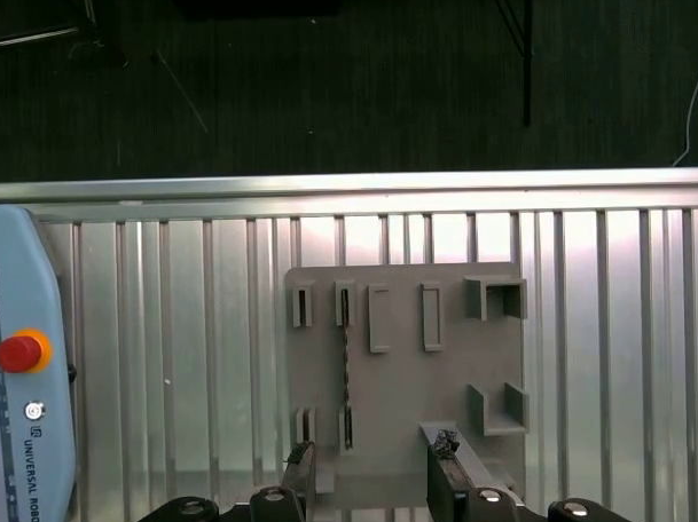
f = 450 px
* **the grey holder plate located at (400,378) camera depth:** 0.402 meters.
* **the surface at (81,31) camera depth:** 1.072 meters.
* **the surface at (493,221) camera depth:** 0.415 meters.
* **the surface at (313,332) camera depth:** 0.402 meters.
* **the surface at (122,294) camera depth:** 0.407 meters.
* **the surface at (604,21) camera depth:** 1.285 meters.
* **direct distance the grey holder plate located at (400,378)–the surface at (313,332):** 0.088 meters.
